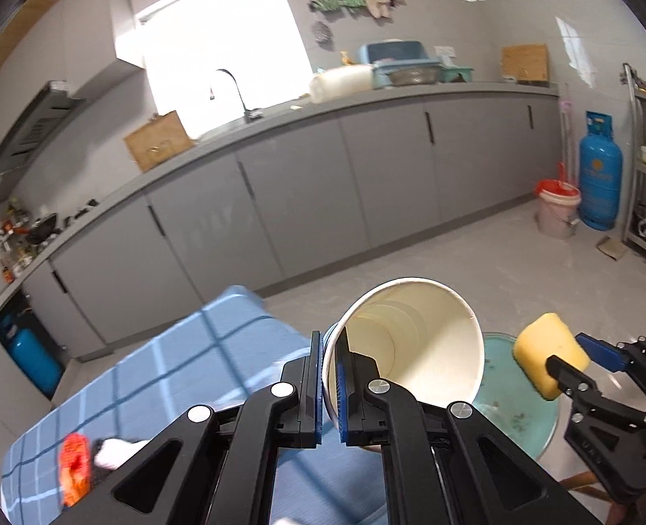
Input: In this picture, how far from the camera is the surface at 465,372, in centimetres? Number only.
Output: 10.3
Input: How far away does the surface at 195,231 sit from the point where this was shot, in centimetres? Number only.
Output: 106.4
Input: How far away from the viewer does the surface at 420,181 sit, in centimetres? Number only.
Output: 116.8
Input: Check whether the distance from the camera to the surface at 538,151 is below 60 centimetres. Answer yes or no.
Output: No
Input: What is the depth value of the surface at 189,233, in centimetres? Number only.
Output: 106.0
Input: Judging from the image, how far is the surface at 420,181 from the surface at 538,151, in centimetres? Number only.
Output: 99.2
